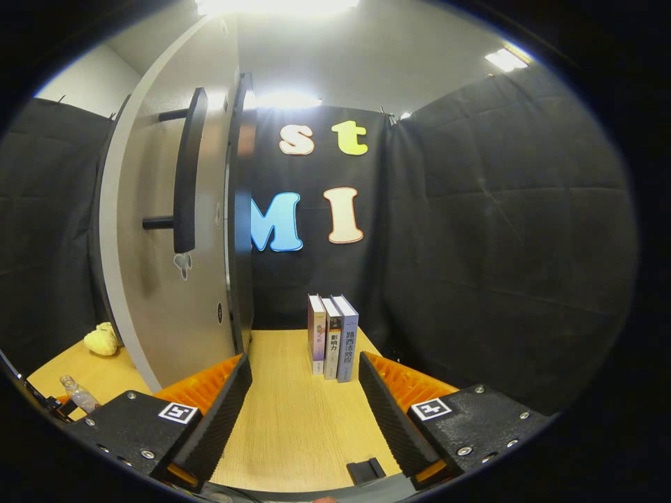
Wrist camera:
depth check: pixel 358,147 vs pixel 242,291, which is farther
[A] pixel 242,291
[B] pixel 358,147

[B]

depth check: pixel 470,279 vs pixel 363,256, which is farther
[A] pixel 363,256
[B] pixel 470,279

[A]

depth check: pixel 314,120 vs pixel 358,420, which is farther
[A] pixel 314,120
[B] pixel 358,420

[A]

In this picture, how far from the camera is pixel 341,315?
[A] 13.3 centimetres
[B] 26.3 centimetres
[C] 6.7 centimetres
[D] 52.1 centimetres

[D]

Judging from the image, how far is pixel 470,279 from pixel 363,256?
[A] 11.0 centimetres
[B] 52.0 centimetres
[C] 23.9 centimetres
[D] 113.2 centimetres

[B]

Judging from the image, how far is pixel 242,291 from pixel 358,420?
[A] 46.7 centimetres
[B] 9.7 centimetres
[C] 21.3 centimetres
[D] 102.5 centimetres

[A]

